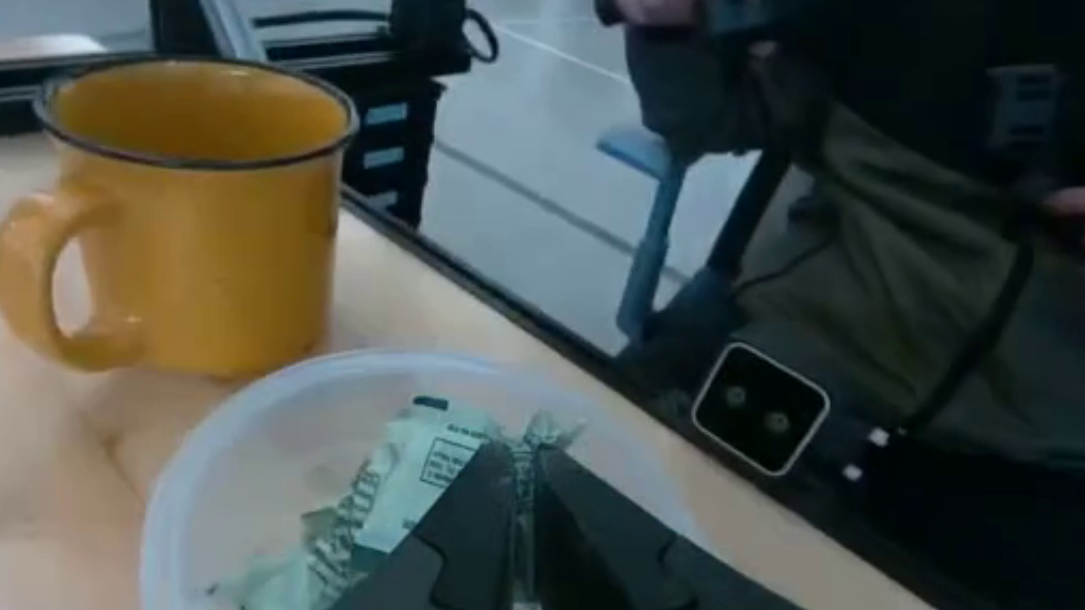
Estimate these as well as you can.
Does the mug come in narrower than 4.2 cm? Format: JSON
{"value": false}
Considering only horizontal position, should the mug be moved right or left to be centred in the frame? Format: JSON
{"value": "right"}
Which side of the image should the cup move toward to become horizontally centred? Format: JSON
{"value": "right"}
